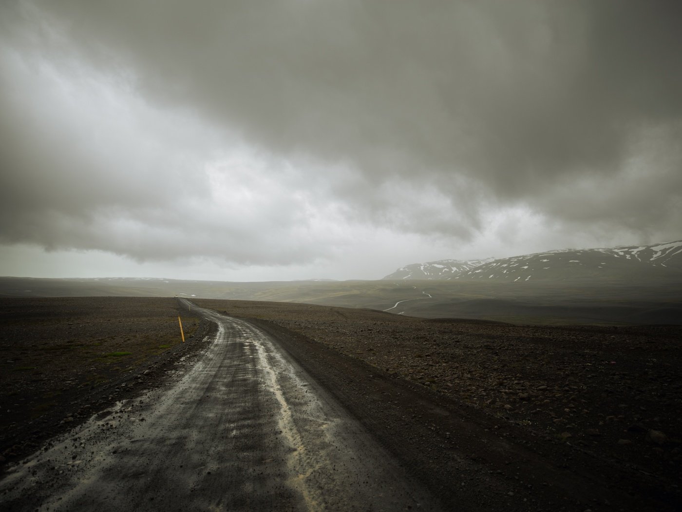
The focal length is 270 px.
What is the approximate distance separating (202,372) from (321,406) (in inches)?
258

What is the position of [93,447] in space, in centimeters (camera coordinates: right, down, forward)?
(-509, 394, 550)

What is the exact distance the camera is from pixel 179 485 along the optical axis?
430 cm

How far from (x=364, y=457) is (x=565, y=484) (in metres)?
3.48

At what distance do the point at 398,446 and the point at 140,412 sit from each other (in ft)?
22.7

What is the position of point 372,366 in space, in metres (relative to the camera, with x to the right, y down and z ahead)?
(1.50, 5.21, 12.59)

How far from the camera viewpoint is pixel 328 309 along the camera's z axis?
208ft

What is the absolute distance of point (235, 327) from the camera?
28078 mm

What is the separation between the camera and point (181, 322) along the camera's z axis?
33.2m

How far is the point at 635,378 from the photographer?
9570 millimetres

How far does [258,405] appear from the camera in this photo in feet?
25.5

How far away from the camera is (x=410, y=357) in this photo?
14.6 m

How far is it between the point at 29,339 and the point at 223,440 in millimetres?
24676

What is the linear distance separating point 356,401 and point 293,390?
7.54 feet

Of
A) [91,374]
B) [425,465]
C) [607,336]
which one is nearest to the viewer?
[425,465]

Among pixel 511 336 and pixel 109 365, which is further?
pixel 511 336

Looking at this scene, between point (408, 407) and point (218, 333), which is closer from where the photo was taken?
point (408, 407)

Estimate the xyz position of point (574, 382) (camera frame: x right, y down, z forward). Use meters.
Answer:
(8.28, 4.48, 9.51)

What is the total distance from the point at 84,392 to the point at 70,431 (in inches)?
143

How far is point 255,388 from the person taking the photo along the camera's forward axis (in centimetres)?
938

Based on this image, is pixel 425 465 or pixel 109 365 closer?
pixel 425 465

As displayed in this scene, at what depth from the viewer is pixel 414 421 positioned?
22.7 feet

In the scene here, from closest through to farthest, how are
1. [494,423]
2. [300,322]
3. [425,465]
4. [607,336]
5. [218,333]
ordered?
1. [425,465]
2. [494,423]
3. [607,336]
4. [218,333]
5. [300,322]
